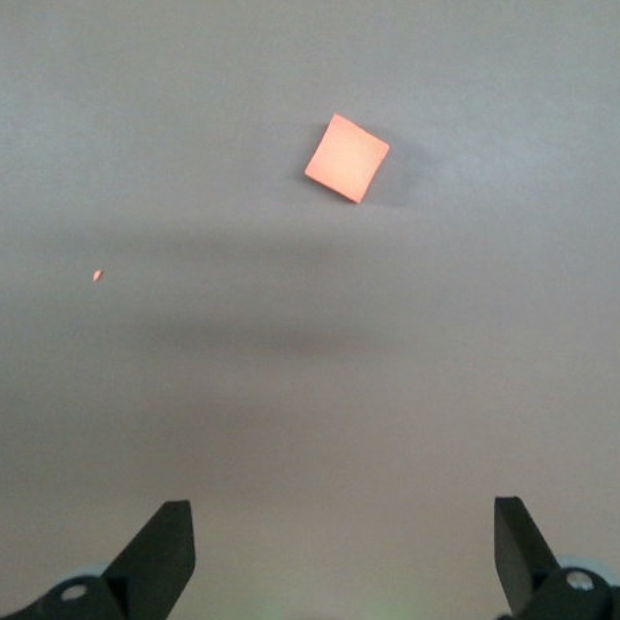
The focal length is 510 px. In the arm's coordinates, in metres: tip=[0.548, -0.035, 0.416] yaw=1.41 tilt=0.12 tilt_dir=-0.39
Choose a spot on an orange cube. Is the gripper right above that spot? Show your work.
Orange cube: pixel (346, 159)
Going straight down, the gripper lands at: (375, 284)
Gap right in the image ~ -0.025 m
Gap up in the image ~ 0.133 m
Image right, in the arm's axes = (cos(yaw), sin(yaw)) = (cos(1.41), sin(1.41)) = (0.160, 0.987)
Image up, in the arm's axes = (-sin(yaw), cos(yaw)) = (-0.987, 0.160)
Move = gap right * image right + gap up * image up = -0.025 * (0.160, 0.987) + 0.133 * (-0.987, 0.160) = (-0.135, -0.003) m
New position = tip + move = (0.548, -0.035) + (-0.135, -0.003) = (0.413, -0.038) m
Distance to move = sqrt((-0.135)**2 + (-0.003)**2) = 0.135 m
Lined up (within 0.02 m)? 0.135 >= 0.02, so no
